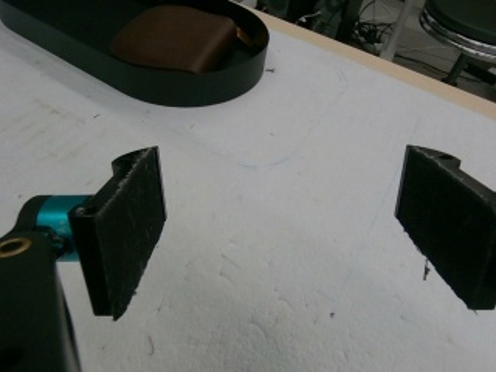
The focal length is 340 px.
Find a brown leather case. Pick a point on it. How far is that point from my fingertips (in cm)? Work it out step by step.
Where the fingertips would meet: at (280, 205), depth ≈ 11.2 cm
Brown leather case: at (177, 37), depth ≈ 28.2 cm
Forward = object depth - fingertip depth = 28.2 - 11.2 = 17.0 cm
Right of the fingertips ≈ -7.3 cm
Down from the fingertips ≈ -13.1 cm
Straight-line distance = √(forward² + right² + down²) = √(17.0² + (-7.3)² + (-13.1)²) = 22.7 cm
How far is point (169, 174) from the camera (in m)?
0.22
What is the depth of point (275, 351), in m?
0.16
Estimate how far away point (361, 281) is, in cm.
18.5
